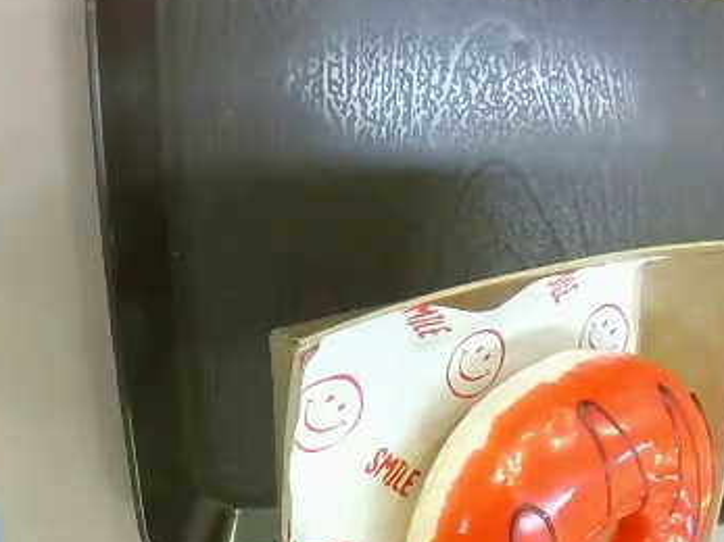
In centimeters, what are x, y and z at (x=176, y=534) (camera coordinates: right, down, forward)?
(-7.1, 10.0, 27.0)

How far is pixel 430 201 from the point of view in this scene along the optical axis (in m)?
0.27

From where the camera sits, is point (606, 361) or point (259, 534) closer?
point (606, 361)

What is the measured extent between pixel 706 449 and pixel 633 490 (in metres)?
0.03

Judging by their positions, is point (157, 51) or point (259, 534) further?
point (259, 534)

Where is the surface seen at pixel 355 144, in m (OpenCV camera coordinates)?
(-0.002, -0.044, 0.258)

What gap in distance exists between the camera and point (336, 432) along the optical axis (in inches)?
6.05

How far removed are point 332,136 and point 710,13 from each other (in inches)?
6.21

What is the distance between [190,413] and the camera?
27.5 centimetres

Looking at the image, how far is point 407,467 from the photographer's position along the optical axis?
0.17 meters

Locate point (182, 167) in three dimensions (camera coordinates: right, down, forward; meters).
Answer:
(-0.060, -0.036, 0.250)

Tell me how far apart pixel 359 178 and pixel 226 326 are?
0.07 meters

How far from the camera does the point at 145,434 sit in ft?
0.84

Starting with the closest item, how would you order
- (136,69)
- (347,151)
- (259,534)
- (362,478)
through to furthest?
1. (362,478)
2. (136,69)
3. (347,151)
4. (259,534)

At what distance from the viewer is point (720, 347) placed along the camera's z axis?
0.18 metres

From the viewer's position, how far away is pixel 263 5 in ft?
0.79

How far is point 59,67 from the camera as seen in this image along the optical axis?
237 mm

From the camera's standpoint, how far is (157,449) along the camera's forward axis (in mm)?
263

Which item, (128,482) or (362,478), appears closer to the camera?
(362,478)

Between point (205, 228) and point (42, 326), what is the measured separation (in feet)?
0.24

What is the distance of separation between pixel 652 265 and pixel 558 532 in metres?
0.07

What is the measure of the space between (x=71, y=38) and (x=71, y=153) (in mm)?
40

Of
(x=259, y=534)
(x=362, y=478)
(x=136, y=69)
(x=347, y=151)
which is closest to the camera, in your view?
(x=362, y=478)
